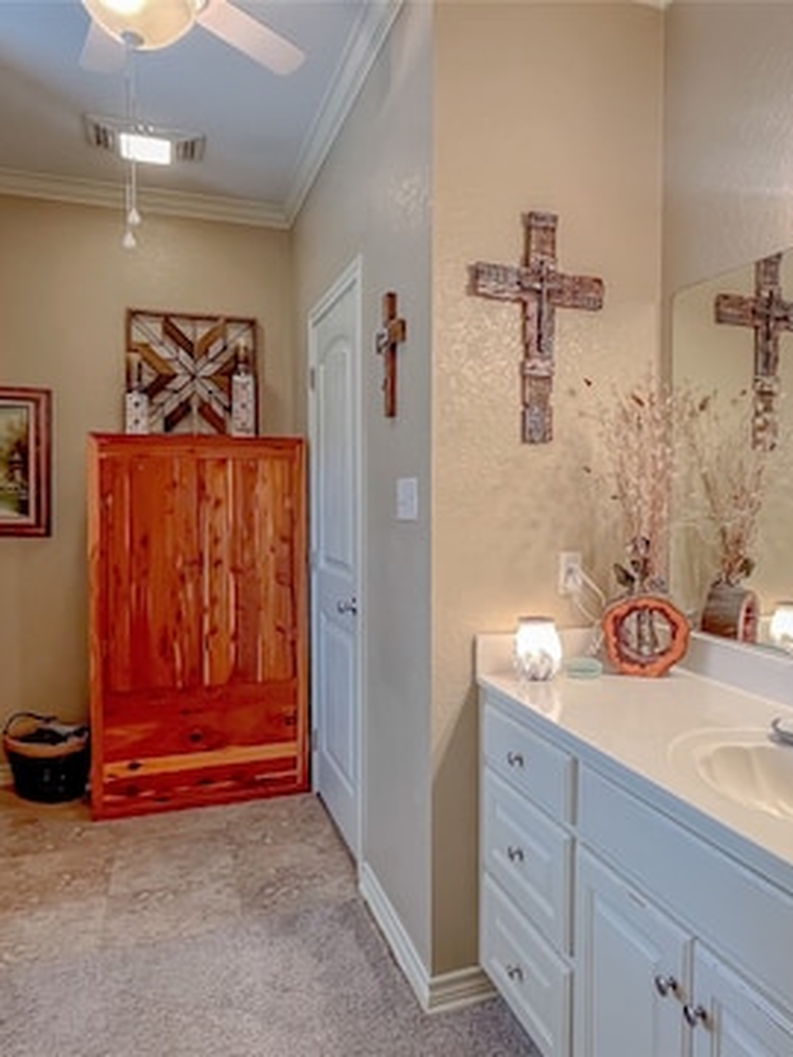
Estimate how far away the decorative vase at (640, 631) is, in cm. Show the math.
Edge pixels: (602, 636), (691, 636)
True size: about 23.0 cm
Size in pixels = 691 - 602 = 89 px
Focal length: about 770 px
Distance = focal length * true size / size in pixels = 770 * 23.0 / 89 = 199.0 cm
